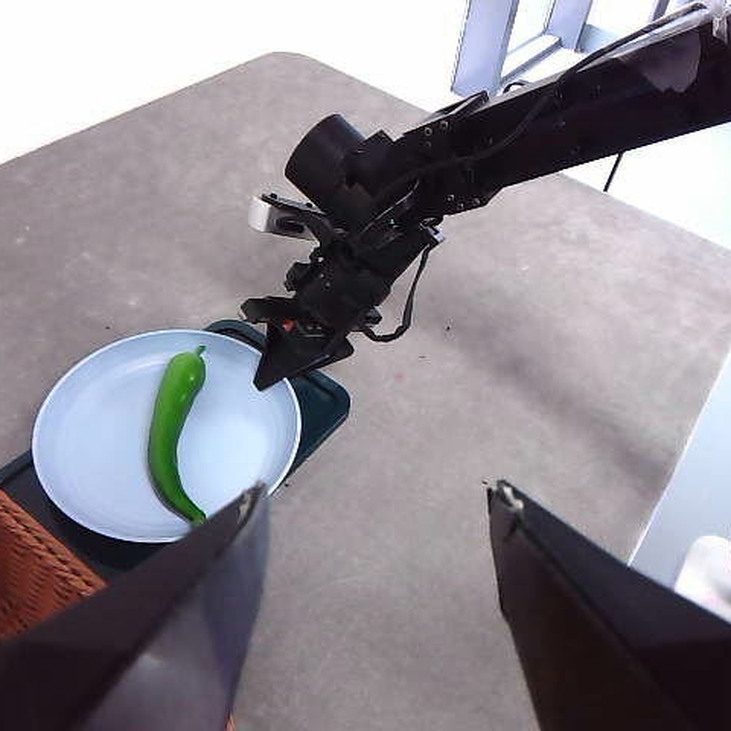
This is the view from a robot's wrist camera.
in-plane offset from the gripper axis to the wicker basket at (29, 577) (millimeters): left 222; down 207
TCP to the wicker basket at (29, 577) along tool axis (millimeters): 249
